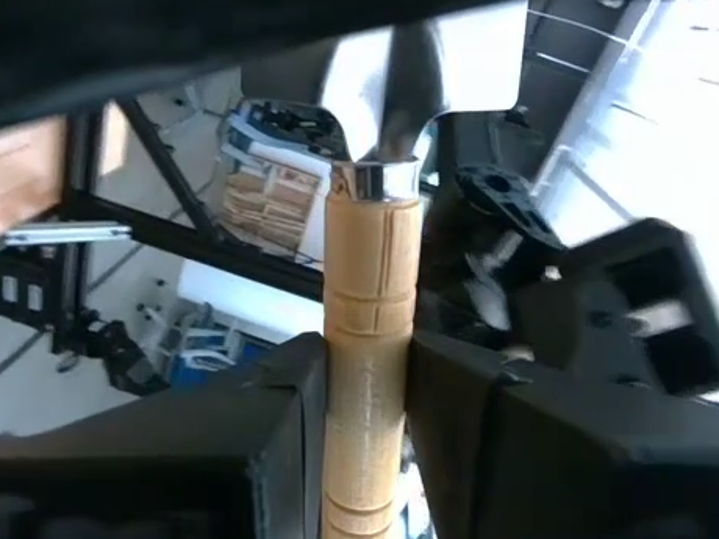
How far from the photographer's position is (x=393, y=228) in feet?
0.30

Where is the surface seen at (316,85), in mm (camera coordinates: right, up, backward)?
(-8, 32, -89)

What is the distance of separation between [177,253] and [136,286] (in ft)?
10.34

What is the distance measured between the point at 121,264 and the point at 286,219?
1.87 meters

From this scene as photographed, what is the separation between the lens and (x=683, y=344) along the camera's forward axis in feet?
0.59

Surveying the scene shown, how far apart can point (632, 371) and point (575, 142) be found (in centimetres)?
372.2

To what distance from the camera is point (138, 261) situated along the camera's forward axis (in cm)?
343.0

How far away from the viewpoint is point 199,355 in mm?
4432

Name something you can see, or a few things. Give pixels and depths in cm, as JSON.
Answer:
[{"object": "trowel", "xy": [371, 299], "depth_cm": 9.4}]

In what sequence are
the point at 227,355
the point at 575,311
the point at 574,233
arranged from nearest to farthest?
the point at 575,311 < the point at 574,233 < the point at 227,355

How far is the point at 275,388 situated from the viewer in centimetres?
6.8

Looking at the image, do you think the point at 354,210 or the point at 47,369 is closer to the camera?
the point at 354,210

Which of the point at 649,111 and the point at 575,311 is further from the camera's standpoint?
the point at 649,111

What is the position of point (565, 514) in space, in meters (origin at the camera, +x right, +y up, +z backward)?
(0.021, -0.025, -0.053)

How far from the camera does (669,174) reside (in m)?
2.68

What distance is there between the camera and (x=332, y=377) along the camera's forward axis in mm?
99

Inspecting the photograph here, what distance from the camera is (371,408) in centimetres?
9.9
